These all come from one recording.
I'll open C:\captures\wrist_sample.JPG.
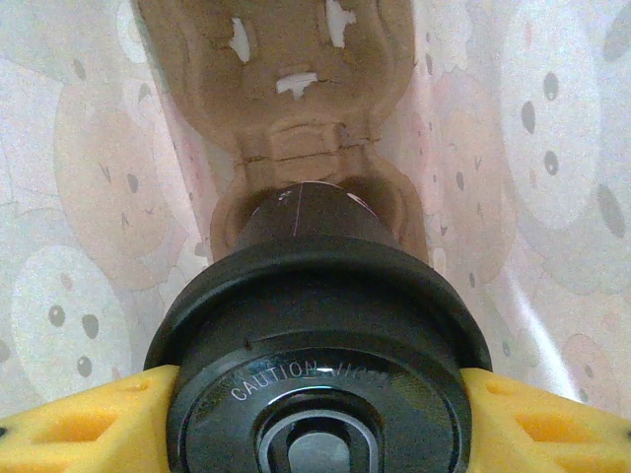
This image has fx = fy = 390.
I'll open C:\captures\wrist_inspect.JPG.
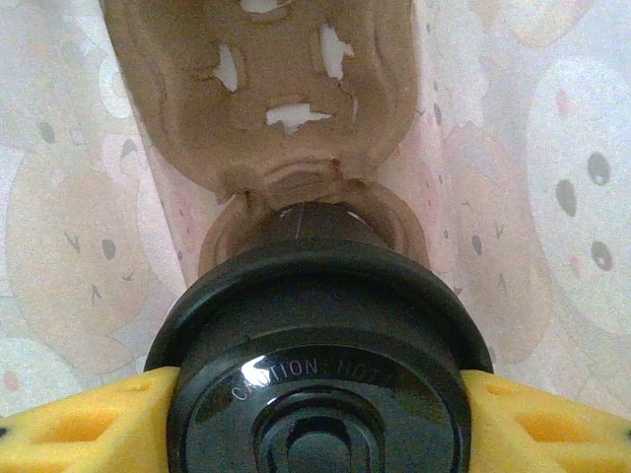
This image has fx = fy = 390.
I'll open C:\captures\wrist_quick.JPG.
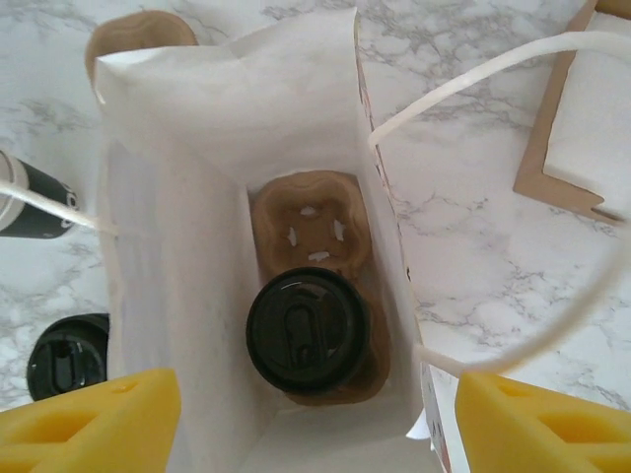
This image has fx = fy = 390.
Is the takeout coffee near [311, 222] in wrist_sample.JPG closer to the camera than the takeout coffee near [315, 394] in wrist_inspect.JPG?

No

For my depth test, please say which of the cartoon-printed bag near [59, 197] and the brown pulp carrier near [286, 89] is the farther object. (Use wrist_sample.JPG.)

The brown pulp carrier

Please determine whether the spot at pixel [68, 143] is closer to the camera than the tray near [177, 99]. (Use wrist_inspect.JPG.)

Yes

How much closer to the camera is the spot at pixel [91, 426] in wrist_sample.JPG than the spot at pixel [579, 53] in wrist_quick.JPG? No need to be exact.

13 in

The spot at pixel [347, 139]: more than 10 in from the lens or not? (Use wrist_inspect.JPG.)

No

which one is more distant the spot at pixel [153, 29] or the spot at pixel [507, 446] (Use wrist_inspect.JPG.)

The spot at pixel [153, 29]

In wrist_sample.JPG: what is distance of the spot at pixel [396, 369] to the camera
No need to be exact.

3 in

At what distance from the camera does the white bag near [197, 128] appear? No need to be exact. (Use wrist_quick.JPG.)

9 in

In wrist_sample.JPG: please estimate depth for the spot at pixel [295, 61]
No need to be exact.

7 in

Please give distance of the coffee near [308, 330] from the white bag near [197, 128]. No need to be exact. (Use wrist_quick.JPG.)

6 in

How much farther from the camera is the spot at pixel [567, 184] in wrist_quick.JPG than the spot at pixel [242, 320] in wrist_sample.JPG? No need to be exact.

11 in

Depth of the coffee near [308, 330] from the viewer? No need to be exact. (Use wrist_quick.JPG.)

10 in

